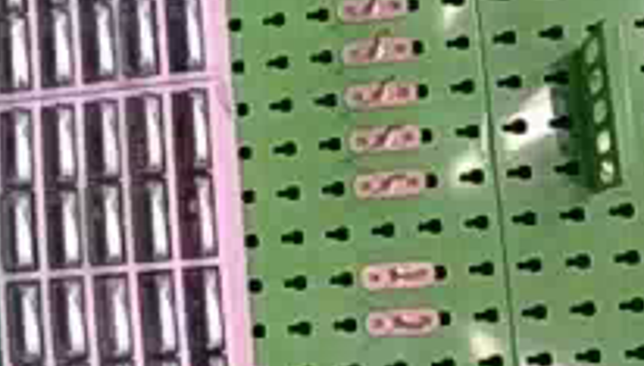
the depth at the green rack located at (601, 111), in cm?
72.3

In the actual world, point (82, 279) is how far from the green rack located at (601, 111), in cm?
53.7

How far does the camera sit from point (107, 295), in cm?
59.3

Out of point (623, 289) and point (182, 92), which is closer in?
point (182, 92)

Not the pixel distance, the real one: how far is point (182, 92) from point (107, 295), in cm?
19.9

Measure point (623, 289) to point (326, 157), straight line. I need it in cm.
34.0

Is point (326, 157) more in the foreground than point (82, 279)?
no

